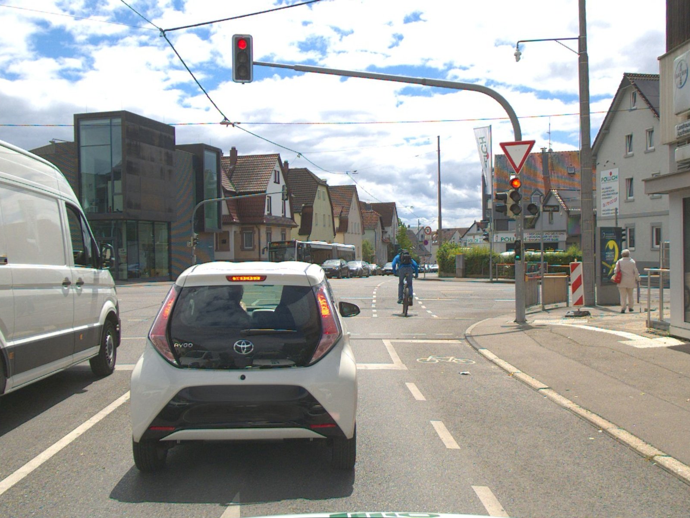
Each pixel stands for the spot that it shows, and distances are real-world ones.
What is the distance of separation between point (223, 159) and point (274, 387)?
209 feet

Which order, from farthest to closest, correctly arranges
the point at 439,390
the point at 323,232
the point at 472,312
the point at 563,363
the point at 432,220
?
the point at 323,232
the point at 432,220
the point at 472,312
the point at 563,363
the point at 439,390

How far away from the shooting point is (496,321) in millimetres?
16539

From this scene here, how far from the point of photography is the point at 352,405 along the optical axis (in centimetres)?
476

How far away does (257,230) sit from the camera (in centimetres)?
6196

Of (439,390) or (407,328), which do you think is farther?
(407,328)

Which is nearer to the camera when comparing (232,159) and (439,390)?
(439,390)

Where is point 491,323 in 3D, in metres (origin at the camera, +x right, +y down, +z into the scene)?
(3.37, 1.41, 15.99)

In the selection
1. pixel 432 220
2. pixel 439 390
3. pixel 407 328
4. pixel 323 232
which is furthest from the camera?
pixel 323 232

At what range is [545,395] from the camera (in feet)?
26.4

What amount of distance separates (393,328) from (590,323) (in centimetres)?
419

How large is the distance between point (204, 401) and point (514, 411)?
3790 millimetres

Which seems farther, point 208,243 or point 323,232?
point 323,232

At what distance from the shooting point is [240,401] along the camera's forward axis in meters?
4.63

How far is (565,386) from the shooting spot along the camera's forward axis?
8389 mm

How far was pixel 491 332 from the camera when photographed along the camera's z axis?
14012 mm

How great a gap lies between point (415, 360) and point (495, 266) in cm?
3714

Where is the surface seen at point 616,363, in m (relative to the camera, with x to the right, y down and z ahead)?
(3.73, 1.37, 9.57)

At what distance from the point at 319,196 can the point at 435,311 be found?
5912 cm

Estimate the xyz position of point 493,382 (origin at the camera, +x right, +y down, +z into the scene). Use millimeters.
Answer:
(1883, 1495, 8830)

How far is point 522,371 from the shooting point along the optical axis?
951cm

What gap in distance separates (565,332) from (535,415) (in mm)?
6384

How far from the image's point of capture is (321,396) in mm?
4713
